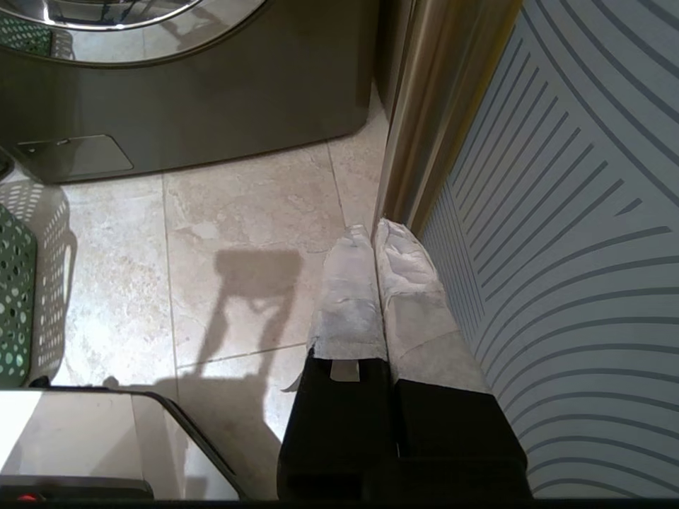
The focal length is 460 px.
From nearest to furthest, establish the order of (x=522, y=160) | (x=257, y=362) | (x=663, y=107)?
(x=663, y=107)
(x=522, y=160)
(x=257, y=362)

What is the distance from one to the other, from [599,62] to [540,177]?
72mm

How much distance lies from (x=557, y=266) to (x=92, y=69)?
69.5 cm

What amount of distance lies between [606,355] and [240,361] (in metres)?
0.679

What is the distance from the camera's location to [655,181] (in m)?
0.170

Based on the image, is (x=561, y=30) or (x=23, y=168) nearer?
(x=561, y=30)

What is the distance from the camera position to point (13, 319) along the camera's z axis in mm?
756

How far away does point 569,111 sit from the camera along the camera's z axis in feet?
0.714

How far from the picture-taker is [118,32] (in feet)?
1.975

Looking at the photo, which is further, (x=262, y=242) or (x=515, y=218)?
(x=262, y=242)

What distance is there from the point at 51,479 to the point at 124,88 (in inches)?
21.77

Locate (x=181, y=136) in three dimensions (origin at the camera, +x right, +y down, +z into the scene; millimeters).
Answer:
(-292, -218, 830)

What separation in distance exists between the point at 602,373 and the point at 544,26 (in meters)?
0.176

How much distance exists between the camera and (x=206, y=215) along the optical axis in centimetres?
90.5

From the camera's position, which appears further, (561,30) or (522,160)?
(522,160)

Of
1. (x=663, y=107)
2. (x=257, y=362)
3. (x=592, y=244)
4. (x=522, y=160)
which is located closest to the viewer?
(x=663, y=107)

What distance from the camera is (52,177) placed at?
88.7cm

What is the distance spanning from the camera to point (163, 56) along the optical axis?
2.154 ft

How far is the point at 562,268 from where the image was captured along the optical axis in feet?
0.792

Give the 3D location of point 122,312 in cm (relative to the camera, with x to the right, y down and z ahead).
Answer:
(-40.3, 10.9, 83.5)

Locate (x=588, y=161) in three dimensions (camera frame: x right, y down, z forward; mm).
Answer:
(114, -43, 209)

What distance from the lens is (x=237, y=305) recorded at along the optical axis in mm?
840

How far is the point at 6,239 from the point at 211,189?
1.199 feet
